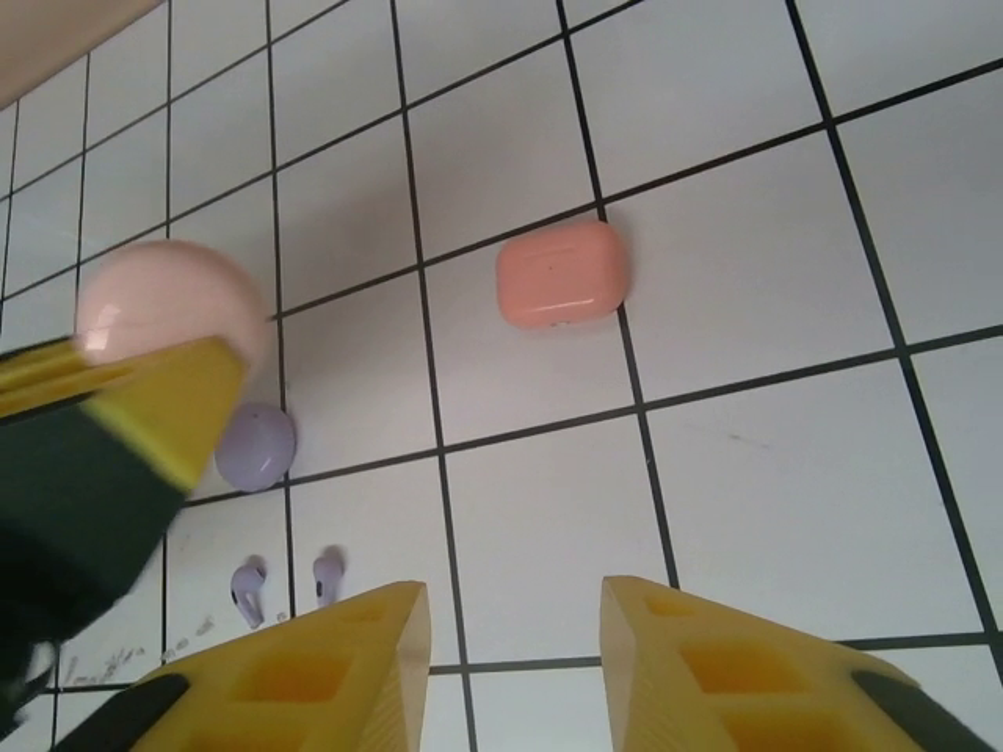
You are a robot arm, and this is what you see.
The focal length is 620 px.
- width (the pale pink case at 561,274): 5.9cm
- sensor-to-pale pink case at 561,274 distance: 27.1cm
